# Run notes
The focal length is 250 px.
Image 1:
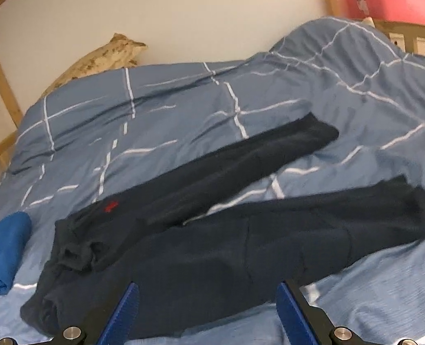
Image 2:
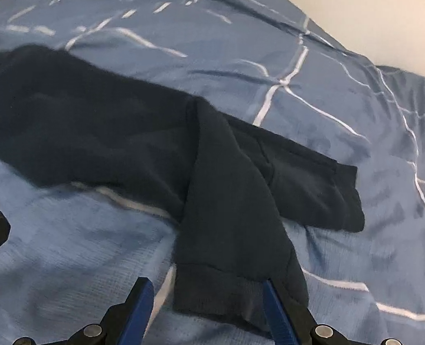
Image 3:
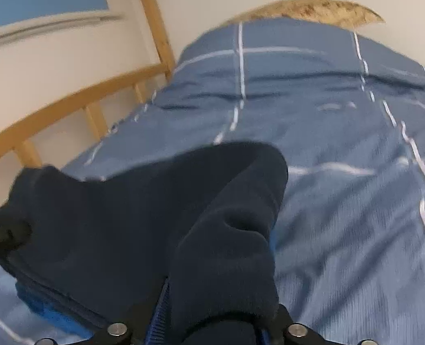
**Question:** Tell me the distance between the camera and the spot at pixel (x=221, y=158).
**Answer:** 17.8cm.

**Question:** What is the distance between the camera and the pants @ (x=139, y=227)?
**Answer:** 15.1cm.

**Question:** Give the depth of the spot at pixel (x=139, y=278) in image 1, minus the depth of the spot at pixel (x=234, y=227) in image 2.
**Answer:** 6.6cm.

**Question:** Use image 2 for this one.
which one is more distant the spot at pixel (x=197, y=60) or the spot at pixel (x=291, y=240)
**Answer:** The spot at pixel (x=197, y=60).

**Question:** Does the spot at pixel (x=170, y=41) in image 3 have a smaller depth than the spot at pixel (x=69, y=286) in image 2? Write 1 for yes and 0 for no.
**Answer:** 0

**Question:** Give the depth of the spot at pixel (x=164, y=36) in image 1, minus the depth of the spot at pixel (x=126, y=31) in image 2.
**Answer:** 76.2cm.

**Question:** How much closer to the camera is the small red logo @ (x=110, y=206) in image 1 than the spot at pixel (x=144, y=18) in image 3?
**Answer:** 67.0cm.

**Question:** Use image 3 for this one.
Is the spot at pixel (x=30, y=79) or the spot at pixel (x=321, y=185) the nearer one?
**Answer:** The spot at pixel (x=321, y=185).

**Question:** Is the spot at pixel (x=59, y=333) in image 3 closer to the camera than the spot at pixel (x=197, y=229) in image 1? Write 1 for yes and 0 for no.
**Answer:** 1

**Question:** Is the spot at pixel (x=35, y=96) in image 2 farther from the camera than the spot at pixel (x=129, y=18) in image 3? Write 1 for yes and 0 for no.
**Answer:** 0

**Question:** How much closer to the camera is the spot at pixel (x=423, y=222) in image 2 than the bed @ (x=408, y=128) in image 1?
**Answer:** 5.2cm.

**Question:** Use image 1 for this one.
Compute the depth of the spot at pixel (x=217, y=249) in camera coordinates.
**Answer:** 22.8cm.

